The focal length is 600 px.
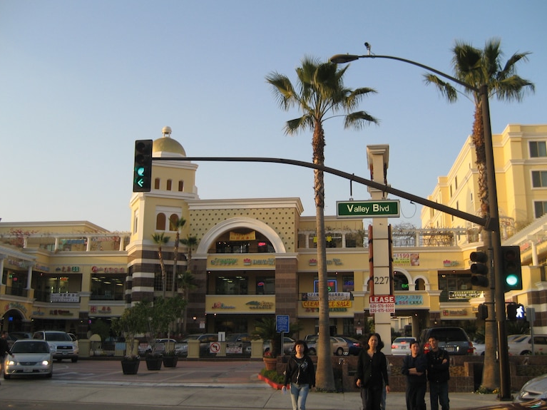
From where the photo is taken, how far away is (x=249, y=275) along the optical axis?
185 ft

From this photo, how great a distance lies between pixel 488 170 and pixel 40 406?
41.3 feet

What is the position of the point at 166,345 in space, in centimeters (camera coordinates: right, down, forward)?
(-648, 851, 3627)

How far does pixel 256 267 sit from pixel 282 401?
3514 cm

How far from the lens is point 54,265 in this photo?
58015 millimetres

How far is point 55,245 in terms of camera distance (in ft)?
201

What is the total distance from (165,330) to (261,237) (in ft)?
64.6

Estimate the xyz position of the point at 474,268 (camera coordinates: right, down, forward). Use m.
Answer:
(4.68, 1.48, 14.07)

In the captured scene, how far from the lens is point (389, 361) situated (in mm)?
18549

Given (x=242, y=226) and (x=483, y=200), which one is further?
(x=242, y=226)

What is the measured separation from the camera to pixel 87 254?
57.5 metres

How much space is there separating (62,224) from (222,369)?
3963 centimetres

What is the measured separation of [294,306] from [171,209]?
46.2 ft

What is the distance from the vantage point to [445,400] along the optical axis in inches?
481

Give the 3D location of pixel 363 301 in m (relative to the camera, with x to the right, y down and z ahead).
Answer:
(7.70, 8.25, 51.61)

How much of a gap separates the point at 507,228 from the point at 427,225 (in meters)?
29.1

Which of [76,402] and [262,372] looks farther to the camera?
[262,372]

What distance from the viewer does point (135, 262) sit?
52642mm

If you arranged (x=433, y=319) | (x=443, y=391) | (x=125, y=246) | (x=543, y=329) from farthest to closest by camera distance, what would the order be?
(x=125, y=246) → (x=433, y=319) → (x=543, y=329) → (x=443, y=391)

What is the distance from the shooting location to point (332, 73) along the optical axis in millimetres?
21102

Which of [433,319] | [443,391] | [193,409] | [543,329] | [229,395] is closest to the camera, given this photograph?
[443,391]

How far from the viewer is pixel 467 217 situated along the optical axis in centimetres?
1439

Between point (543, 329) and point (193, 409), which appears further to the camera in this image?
point (543, 329)
